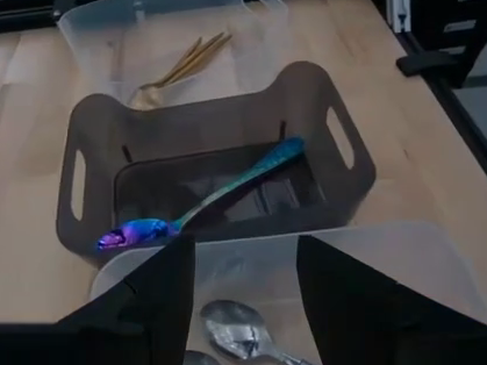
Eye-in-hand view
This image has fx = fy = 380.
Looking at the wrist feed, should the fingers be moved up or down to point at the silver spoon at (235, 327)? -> down
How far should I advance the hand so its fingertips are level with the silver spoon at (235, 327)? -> 111 millimetres
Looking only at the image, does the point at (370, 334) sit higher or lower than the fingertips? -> lower
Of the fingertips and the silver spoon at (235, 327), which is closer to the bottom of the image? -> the silver spoon at (235, 327)
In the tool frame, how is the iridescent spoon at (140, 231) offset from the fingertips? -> 65 millimetres to the left, then 62 millimetres down, then 140 millimetres forward
